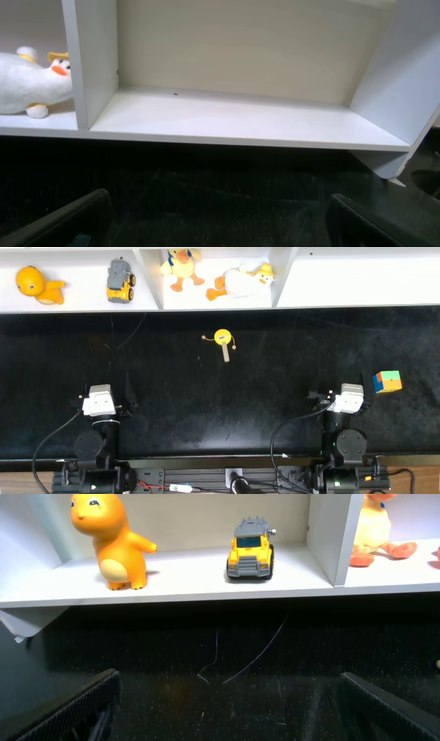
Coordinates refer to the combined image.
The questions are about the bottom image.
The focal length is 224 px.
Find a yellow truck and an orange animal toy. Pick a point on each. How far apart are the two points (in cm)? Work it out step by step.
Yellow truck: at (251, 550), depth ~ 28.8 cm
Orange animal toy: at (110, 539), depth ~ 29.8 cm
Gap in the image plane ~ 18.9 cm
Depth gap = 29.8 - 28.8 = 1.0 cm
Distance = sqrt(gap in the image plane**2 + depth gap**2) = sqrt(18.9**2 + 1.0**2) = 18.9 cm
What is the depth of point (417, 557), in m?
0.32
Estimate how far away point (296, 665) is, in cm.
30.3
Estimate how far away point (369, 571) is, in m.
0.30
